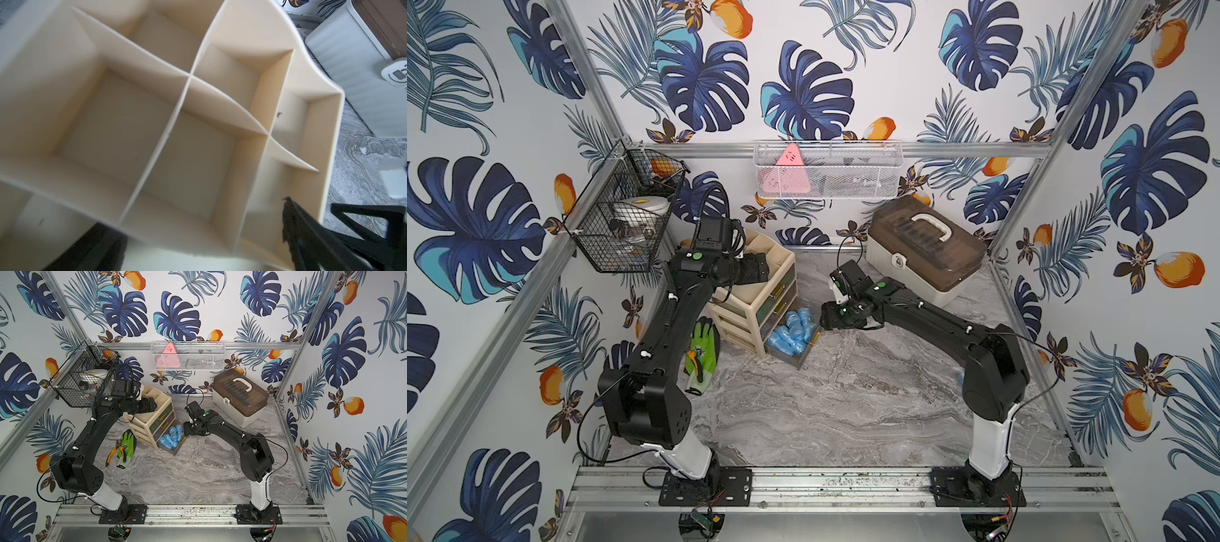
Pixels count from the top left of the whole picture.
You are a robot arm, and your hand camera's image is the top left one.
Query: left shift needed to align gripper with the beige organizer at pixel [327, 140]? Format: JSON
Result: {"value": false}
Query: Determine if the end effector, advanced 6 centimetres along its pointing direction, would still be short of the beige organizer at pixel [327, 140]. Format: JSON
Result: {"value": false}
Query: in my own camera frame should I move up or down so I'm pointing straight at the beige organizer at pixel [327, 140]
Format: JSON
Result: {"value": "up"}
